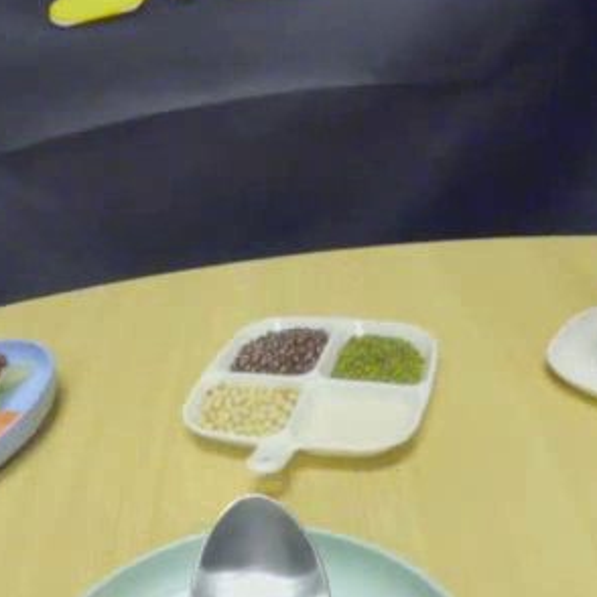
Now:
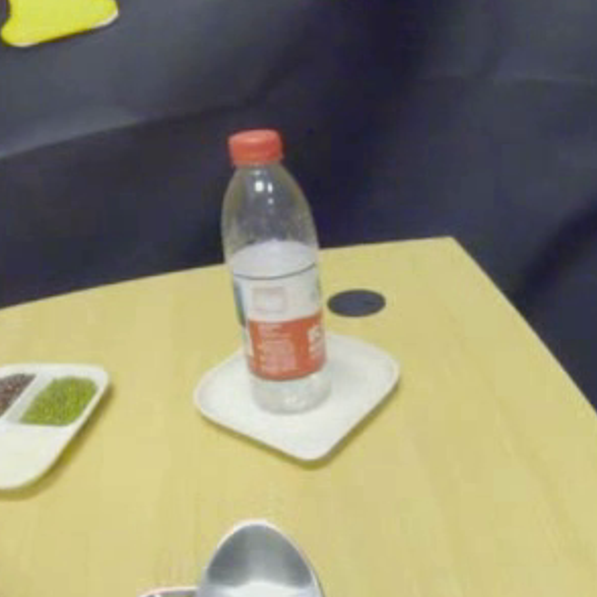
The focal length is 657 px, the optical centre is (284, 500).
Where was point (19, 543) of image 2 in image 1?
[398, 520]
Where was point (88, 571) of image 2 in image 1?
[519, 553]
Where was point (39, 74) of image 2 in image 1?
[258, 21]
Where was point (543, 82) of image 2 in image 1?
out of view
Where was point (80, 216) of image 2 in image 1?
[295, 177]
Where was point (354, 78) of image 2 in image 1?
[578, 70]
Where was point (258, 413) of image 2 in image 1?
out of view
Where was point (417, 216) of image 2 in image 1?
out of view
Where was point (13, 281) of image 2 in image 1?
[209, 242]
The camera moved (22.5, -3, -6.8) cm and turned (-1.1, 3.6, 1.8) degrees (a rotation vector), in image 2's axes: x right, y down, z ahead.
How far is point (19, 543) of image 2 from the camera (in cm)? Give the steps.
In image 1: (398, 520)
Lens distortion: too large to triangulate
Estimated depth ≈ 42.7 cm
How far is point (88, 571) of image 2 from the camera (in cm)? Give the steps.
In image 1: (519, 553)
Lens distortion: too large to triangulate
Estimated depth ≈ 39.9 cm
